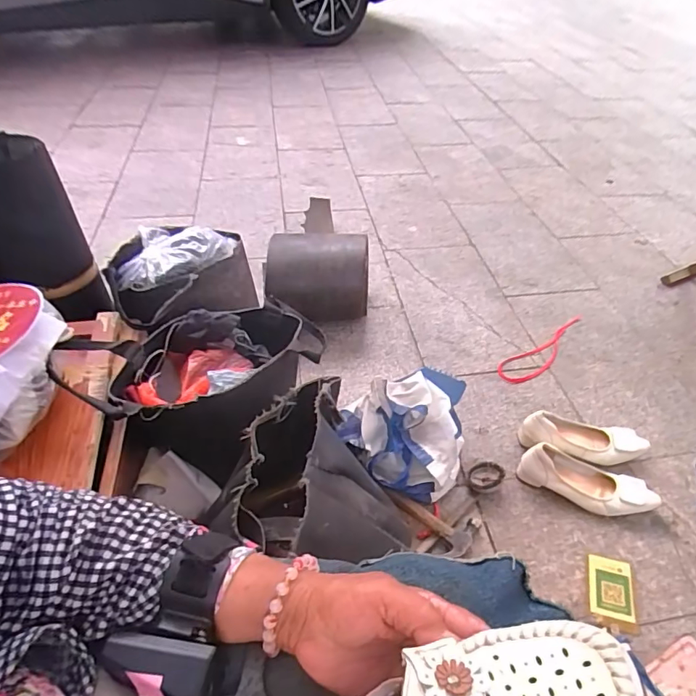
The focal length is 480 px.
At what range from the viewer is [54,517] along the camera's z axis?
0.30 metres

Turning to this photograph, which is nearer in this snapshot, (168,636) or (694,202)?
(168,636)

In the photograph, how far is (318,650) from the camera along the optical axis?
0.872 ft

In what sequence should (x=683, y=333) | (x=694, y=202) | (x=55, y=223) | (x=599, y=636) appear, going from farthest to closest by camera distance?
(x=694, y=202), (x=683, y=333), (x=55, y=223), (x=599, y=636)

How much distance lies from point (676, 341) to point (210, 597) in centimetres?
124.2

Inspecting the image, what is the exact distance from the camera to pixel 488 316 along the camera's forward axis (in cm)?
123.4

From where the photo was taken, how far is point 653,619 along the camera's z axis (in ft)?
2.15

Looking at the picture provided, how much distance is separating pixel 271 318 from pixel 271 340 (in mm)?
40

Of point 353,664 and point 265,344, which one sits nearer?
point 353,664

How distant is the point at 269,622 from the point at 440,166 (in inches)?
75.70

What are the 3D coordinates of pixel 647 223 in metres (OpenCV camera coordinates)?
(0.953, -0.386, 1.524)

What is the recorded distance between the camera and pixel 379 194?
1796 millimetres

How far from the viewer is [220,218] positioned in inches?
64.08

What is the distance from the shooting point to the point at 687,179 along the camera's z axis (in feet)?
5.89

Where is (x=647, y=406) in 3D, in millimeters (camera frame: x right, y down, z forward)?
(643, 129, 979)

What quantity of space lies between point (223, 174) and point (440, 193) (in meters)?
0.85

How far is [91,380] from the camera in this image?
2.439 feet

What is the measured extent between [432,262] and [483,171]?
654mm

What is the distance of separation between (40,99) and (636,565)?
2.86 meters

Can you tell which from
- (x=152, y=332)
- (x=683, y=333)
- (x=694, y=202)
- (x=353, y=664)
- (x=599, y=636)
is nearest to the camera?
(x=599, y=636)

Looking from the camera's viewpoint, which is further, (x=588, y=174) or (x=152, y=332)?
(x=588, y=174)

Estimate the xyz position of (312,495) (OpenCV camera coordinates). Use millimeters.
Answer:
(-44, 190, 594)

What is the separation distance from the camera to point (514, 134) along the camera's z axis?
208.9 cm
